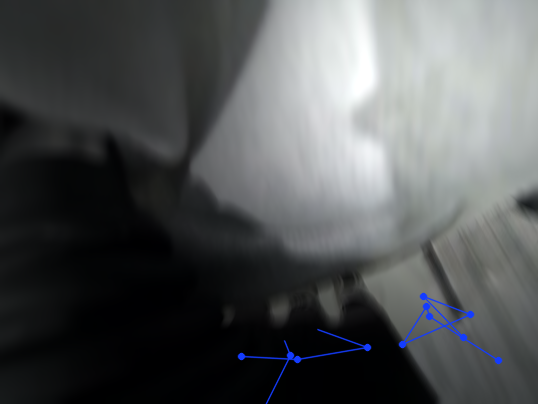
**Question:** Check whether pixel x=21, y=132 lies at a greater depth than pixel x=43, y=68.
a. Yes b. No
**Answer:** a.

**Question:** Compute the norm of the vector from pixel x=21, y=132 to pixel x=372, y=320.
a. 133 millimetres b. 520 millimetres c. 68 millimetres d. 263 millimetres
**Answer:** a.

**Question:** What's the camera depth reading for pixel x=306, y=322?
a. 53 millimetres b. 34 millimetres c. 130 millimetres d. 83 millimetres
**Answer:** d.

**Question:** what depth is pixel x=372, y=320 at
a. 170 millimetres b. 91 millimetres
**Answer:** b.

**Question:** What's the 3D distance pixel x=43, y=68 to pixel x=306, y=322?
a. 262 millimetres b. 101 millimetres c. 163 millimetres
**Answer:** b.

